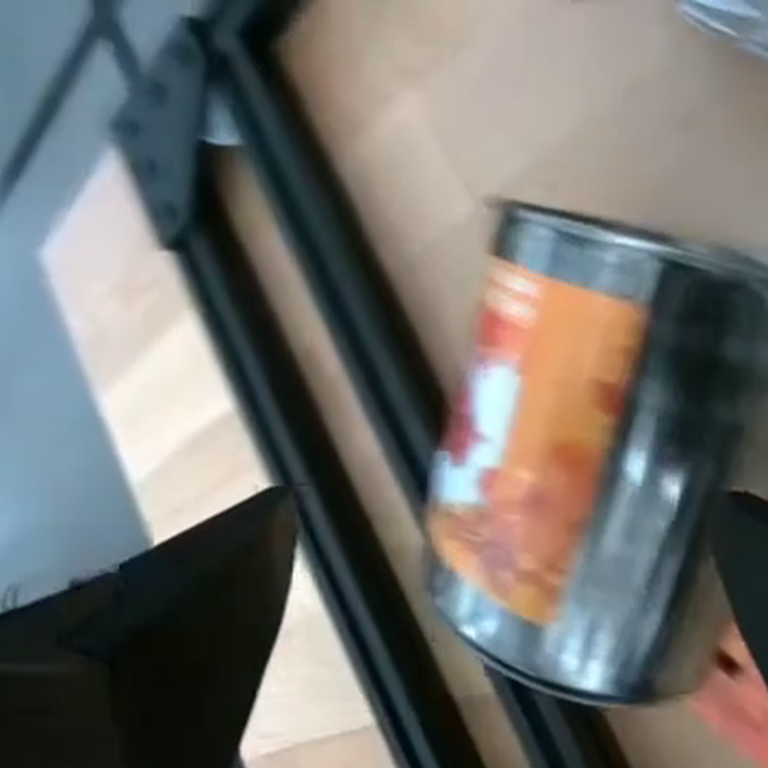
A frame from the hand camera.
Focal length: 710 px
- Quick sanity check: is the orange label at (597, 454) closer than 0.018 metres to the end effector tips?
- No
